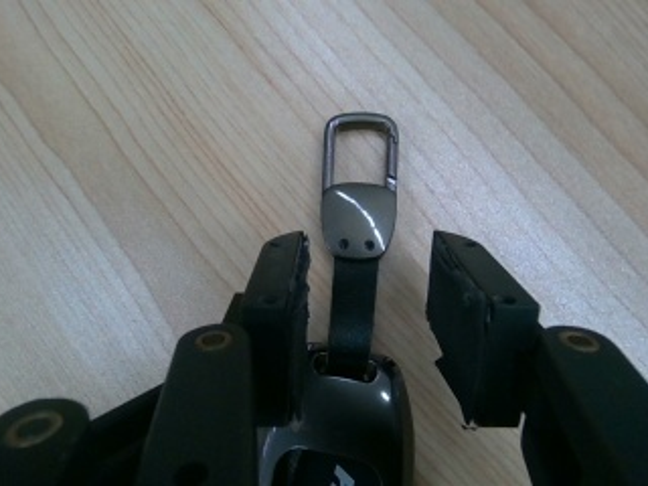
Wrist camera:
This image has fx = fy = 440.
Could you estimate how far the point at column 88, row 217 is from the camera? 5.4 inches
Work out how far the point at column 23, row 116 is from the point at column 88, row 217. 1.6 inches
If I'm looking through this camera, how far away is the point at column 213, row 98? 5.4 inches
What's the distance to the point at column 270, row 92 from the camera position? 5.3 inches
Estimate depth: the point at column 156, row 298. 5.2 inches
